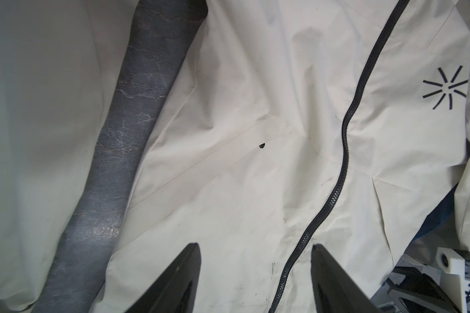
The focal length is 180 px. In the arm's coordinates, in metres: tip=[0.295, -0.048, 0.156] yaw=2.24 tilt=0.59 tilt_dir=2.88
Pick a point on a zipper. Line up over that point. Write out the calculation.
Zipper: at (344, 153)
Where the gripper would land: (202, 188)
Error right in the picture ~ 0.171 m
Error up in the picture ~ 0.033 m
Picture right, in the arm's axes = (cos(yaw), sin(yaw)) = (cos(2.24), sin(2.24)) = (-0.620, 0.784)
Picture up, in the arm's axes = (-sin(yaw), cos(yaw)) = (-0.784, -0.620)
Move = error right * picture right + error up * picture up = 0.171 * (-0.620, 0.784) + 0.033 * (-0.784, -0.620) = (-0.132, 0.114) m
New position = tip + move = (0.295, -0.048) + (-0.132, 0.114) = (0.163, 0.066) m
Length of the move = sqrt((-0.132)**2 + 0.114**2) = 0.174 m
Lined up already (within 0.02 m)? 0.174 >= 0.02, so no
